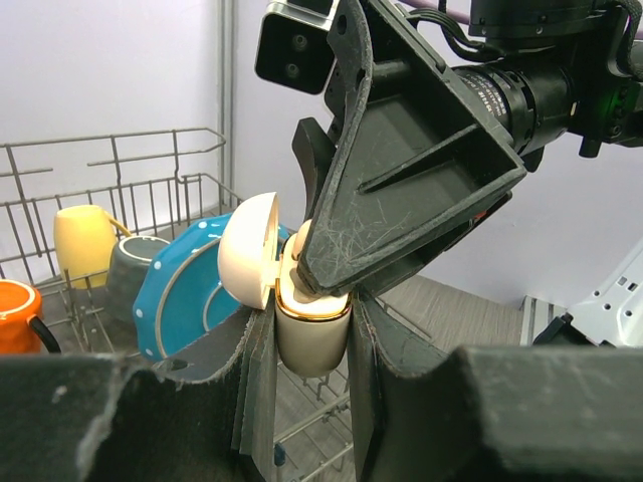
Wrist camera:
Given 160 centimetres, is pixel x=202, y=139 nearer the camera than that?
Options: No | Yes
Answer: Yes
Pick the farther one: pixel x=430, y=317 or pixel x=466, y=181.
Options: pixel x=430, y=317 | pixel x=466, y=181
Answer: pixel x=430, y=317
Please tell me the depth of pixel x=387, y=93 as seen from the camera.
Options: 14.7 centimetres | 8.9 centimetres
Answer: 14.7 centimetres
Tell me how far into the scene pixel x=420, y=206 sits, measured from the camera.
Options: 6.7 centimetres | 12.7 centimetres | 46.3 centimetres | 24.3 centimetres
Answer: 12.7 centimetres
